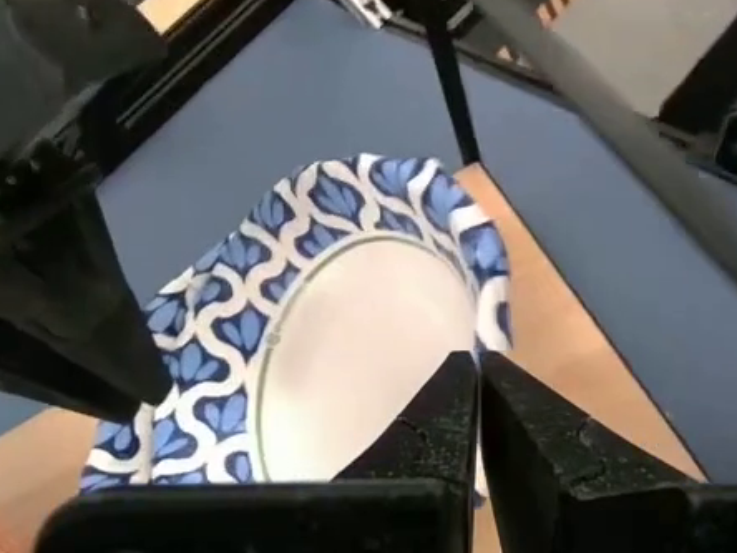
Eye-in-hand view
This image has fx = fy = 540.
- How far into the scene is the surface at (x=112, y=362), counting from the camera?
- It's about 192 mm away.
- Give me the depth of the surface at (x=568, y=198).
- That's 309 mm.
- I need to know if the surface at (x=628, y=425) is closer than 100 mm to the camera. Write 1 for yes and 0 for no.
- 0
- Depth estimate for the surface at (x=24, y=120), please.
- I'd estimate 129 mm.
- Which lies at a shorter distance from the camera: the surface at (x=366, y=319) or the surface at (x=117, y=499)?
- The surface at (x=117, y=499) is the nearer one.
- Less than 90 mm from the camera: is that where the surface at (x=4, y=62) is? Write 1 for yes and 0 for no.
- 0
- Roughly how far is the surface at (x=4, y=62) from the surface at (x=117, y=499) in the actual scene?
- 121 mm or so.
